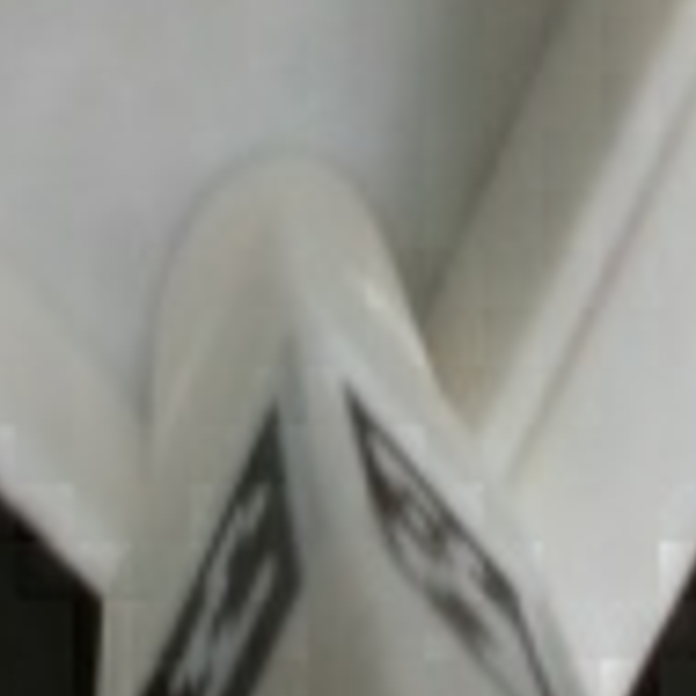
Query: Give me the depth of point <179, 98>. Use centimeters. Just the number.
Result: 14.1
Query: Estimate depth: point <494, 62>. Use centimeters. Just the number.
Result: 14.6
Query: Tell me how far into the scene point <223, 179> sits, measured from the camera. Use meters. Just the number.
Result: 0.143
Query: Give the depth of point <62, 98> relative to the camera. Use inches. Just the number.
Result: 5.5
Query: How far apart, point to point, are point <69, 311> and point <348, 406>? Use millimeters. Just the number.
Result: 60
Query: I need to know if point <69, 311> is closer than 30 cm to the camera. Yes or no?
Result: Yes.
